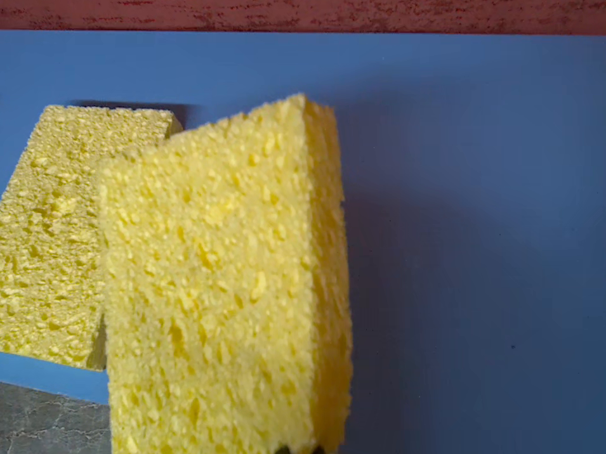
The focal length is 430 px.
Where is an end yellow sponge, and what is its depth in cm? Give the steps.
Pixel: (25, 307)
Opposite edges: (17, 353), (96, 107)
Apparent size = sqrt((96 - 17)**2 + (353 - 107)**2) = 258 px
Actual size ~ 11.7 cm
Distance from the camera = focal length * actual size / apparent size = 430 * 11.7 / 258 = 19.5 cm
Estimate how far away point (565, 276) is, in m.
0.17
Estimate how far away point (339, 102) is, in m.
0.22
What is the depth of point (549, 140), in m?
0.19
